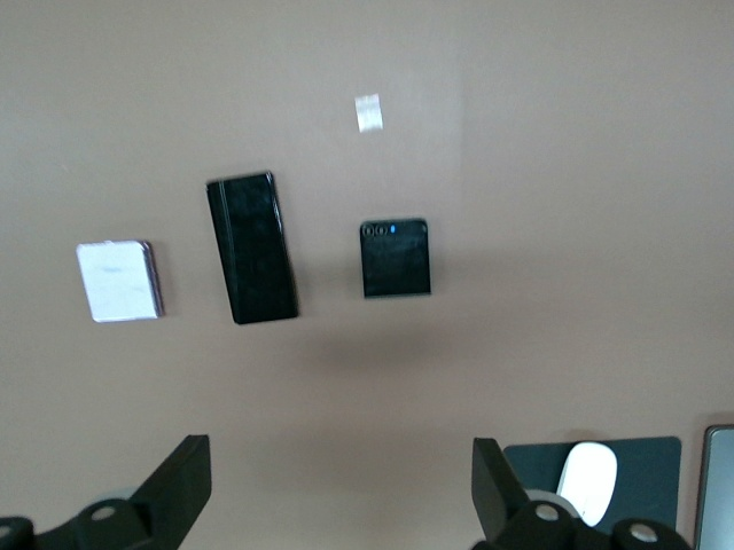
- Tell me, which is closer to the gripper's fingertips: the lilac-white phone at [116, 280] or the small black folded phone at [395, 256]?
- the small black folded phone
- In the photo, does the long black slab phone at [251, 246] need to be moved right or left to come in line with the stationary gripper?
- right
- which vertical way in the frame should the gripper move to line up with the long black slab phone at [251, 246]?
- up
